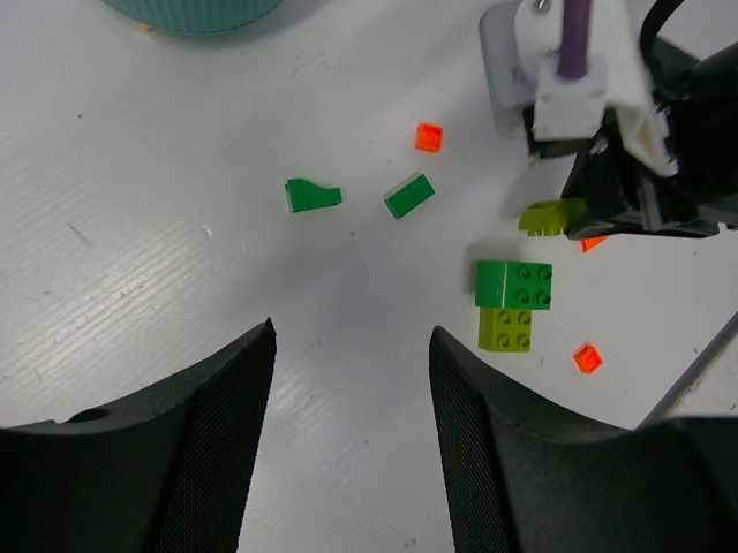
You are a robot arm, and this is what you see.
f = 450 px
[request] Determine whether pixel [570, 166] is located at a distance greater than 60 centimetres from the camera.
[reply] No.
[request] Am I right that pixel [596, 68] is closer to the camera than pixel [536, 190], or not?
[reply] Yes.
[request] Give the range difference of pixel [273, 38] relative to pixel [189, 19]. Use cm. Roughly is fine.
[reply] About 5 centimetres further away.
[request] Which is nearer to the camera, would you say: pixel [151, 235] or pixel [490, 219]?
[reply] Pixel [151, 235], by the look of it.
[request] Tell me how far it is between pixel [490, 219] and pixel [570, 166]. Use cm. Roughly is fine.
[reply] The distance is about 8 centimetres.
